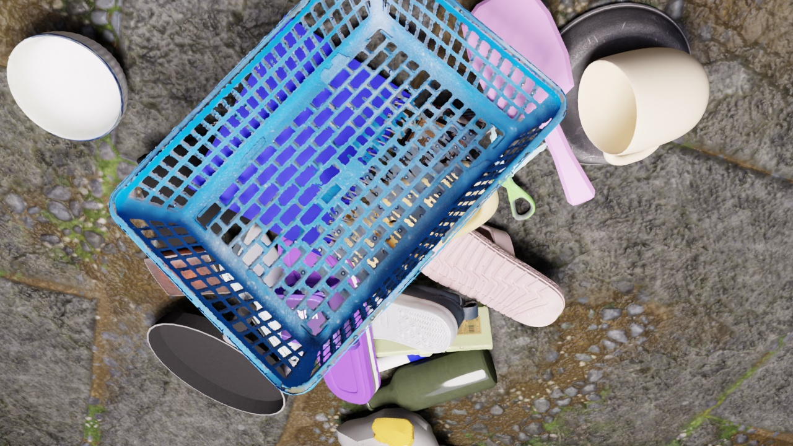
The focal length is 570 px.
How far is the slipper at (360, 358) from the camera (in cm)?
73.5
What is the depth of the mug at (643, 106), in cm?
57.4
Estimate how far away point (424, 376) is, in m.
0.85
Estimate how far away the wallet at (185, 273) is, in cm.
77.3
